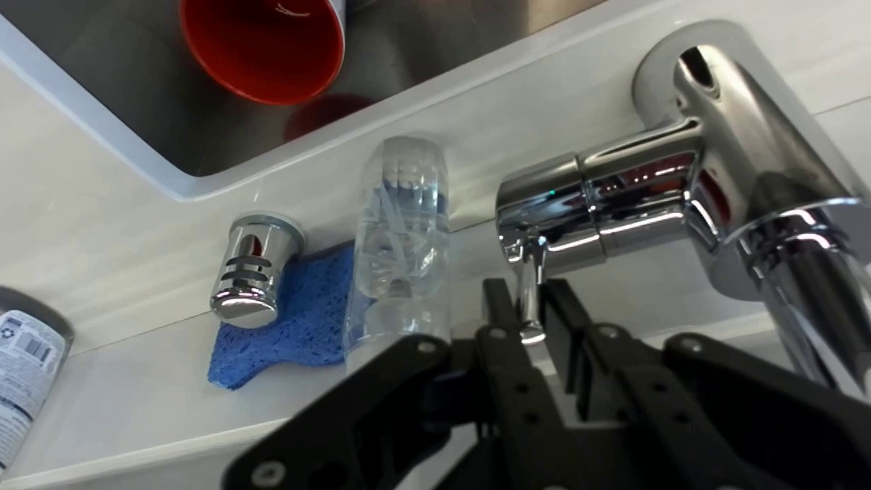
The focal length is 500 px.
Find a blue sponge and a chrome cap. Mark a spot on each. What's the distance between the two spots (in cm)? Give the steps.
Blue sponge: pixel (313, 306), depth ≈ 28.9 cm
Chrome cap: pixel (252, 273), depth ≈ 27.3 cm
Difference in the image plane ≈ 3.5 cm
Depth difference = 28.9 − 27.3 = 1.6 cm
Straight-line distance = √(difference in the image plane² + depth difference²) = √(3.5² + 1.6²) = 3.8 cm
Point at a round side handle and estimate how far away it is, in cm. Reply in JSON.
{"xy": [544, 205], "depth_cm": 19.7}
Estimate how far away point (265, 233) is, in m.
0.293
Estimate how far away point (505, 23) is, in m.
0.270
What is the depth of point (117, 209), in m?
0.293
